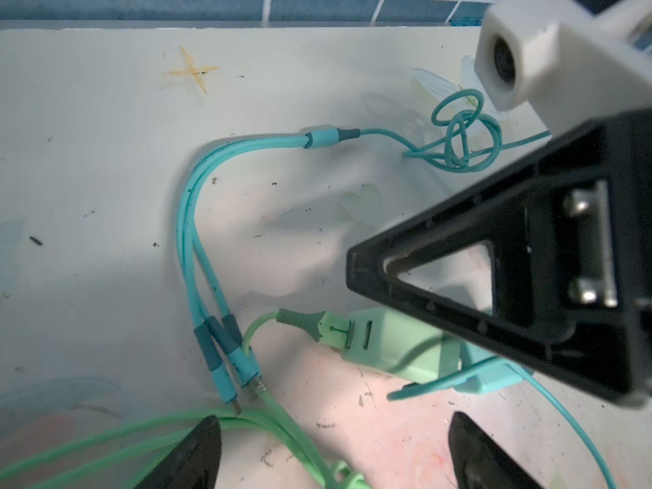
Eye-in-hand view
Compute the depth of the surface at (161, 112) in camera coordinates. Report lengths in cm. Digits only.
16.9
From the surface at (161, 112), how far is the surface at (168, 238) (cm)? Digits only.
7.5
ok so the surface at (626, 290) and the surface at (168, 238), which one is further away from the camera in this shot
surface at (168, 238)
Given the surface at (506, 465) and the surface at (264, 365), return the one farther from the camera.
surface at (264, 365)
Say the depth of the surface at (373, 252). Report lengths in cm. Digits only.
9.9
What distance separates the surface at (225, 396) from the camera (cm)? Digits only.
11.6
